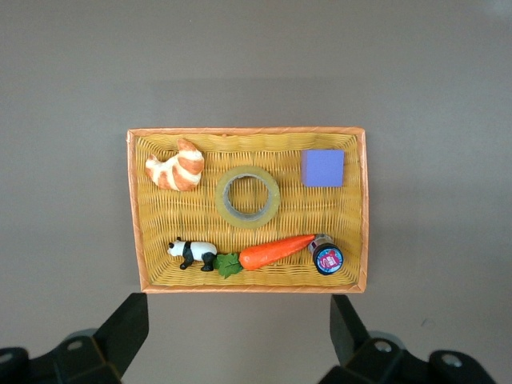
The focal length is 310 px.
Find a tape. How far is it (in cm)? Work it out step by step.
Location: (242, 220)
Edges: (214, 197), (280, 197)
Span in pixels = 280 − 214 = 66 px
True span ≈ 11.2 cm
Distance = focal length × true span ÷ span in pixels = 310 × 11.2 ÷ 66 = 52.6 cm
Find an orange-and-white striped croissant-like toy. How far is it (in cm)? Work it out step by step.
Location: (178, 174)
Edges: (158, 185), (195, 148)
Span in pixels = √((195 − 158)² + (185 − 148)²) = 52 px
True span ≈ 9.4 cm
Distance = focal length × true span ÷ span in pixels = 310 × 9.4 ÷ 52 = 56.0 cm
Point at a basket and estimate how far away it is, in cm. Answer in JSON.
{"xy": [166, 215], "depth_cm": 58.2}
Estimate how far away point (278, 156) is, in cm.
57.2
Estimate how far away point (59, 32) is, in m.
0.553
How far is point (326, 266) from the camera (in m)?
0.502
